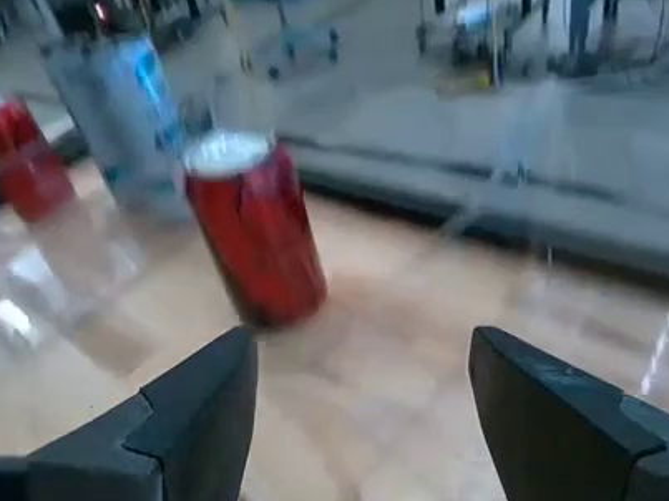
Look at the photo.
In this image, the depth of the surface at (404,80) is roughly 292.3 cm.
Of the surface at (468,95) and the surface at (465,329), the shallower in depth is the surface at (465,329).
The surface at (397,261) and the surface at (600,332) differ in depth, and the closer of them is the surface at (600,332).
